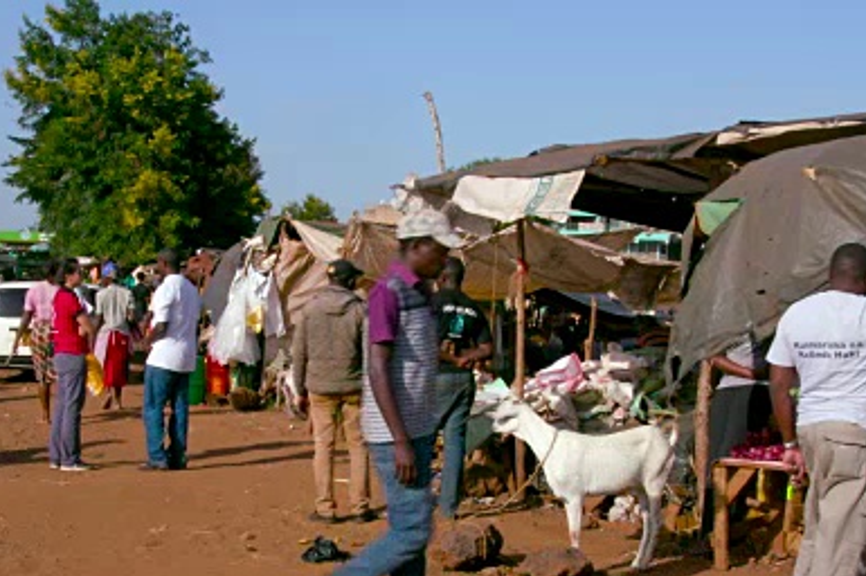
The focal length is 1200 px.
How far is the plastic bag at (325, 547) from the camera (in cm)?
788.5
